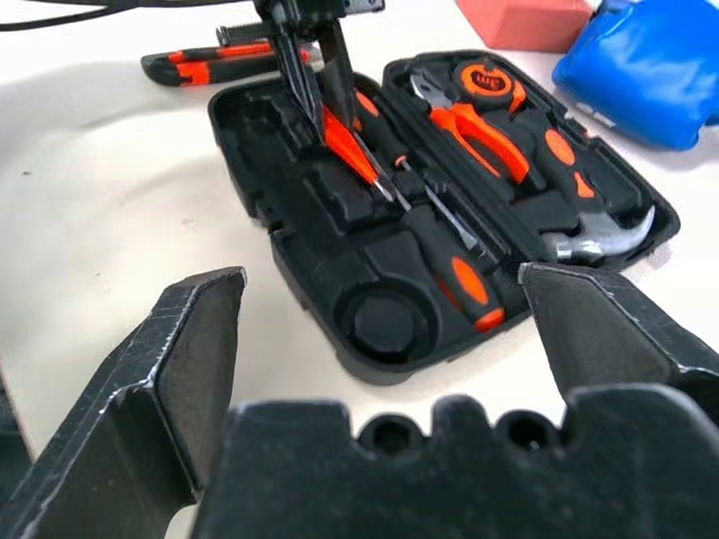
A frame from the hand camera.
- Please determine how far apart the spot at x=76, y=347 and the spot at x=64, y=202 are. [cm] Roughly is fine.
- The distance is about 10 cm.
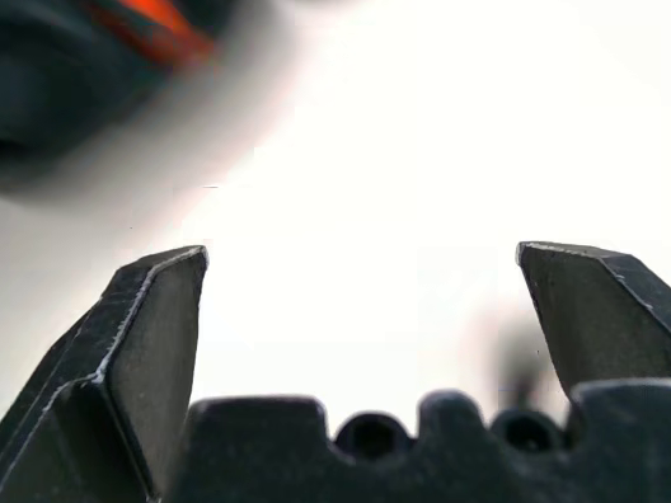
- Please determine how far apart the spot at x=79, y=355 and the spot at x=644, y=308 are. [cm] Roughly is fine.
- The distance is about 7 cm.
